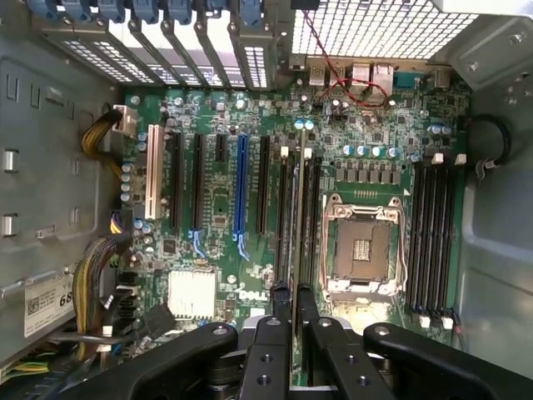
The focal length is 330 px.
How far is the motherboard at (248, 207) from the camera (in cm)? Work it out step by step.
Physical size: about 32.1 cm
Edges: (123, 207), (461, 208)
Size in the image = sqrt((461 - 123)^2 + (208 - 207)^2) = 338 px
Depth = focal length * physical size / size in the image = 330 * 32.1 / 338 = 31.3 cm
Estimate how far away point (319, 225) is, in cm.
30.8
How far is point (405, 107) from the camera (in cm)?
30.2
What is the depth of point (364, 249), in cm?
30.7
